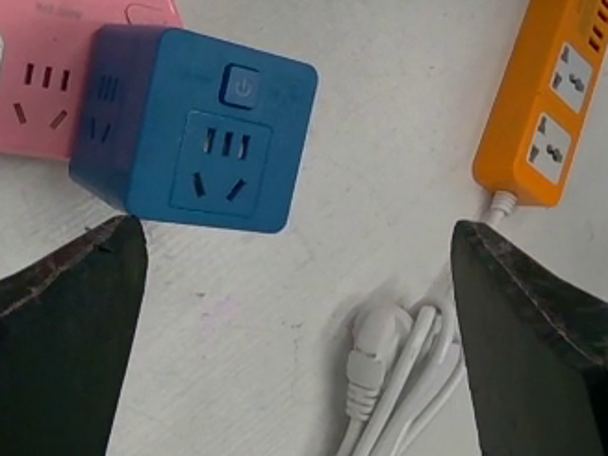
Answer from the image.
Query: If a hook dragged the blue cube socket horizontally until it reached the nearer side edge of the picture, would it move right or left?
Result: Left
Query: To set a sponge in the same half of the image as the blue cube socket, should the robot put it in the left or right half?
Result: Left
